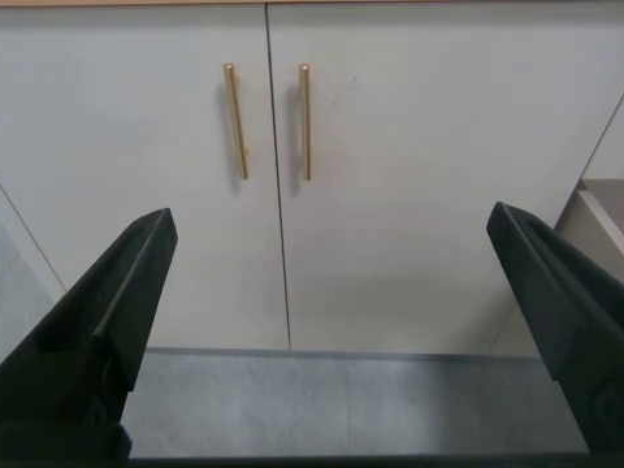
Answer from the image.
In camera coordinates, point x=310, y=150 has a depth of fifty centimetres.
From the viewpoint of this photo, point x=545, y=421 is eighty-three centimetres away.
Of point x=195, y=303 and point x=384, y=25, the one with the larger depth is point x=195, y=303.
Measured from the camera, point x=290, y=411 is eighty-three centimetres away.
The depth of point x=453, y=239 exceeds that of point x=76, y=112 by fifteen centimetres.
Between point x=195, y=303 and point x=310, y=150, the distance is thirty-six centimetres.
